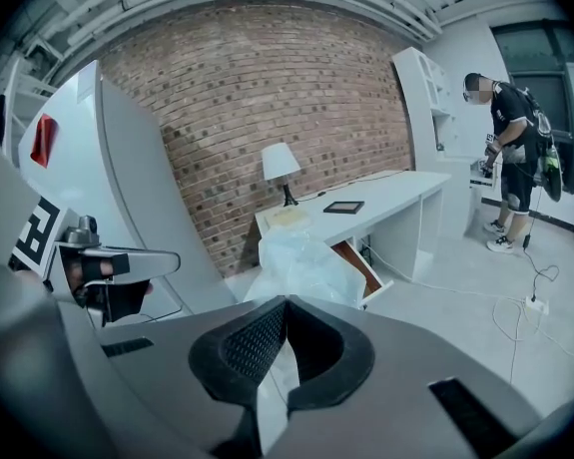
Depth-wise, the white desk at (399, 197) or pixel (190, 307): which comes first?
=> pixel (190, 307)
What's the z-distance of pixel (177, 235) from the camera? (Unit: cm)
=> ~58.0 centimetres
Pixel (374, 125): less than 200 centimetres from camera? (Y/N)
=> Y
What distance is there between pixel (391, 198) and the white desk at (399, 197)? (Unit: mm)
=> ~39 millimetres
